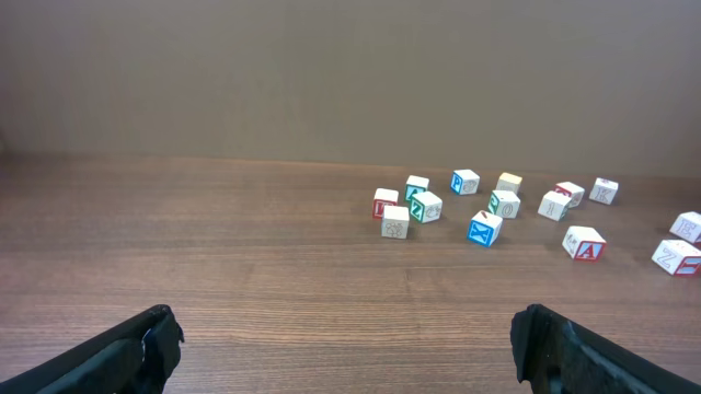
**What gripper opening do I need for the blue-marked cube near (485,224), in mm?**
35mm or so.

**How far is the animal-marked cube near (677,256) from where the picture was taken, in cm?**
Around 40.3cm.

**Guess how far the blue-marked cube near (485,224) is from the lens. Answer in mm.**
Depth: 428mm.

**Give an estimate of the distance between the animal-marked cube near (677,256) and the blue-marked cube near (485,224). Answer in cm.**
That's roughly 21.6cm.

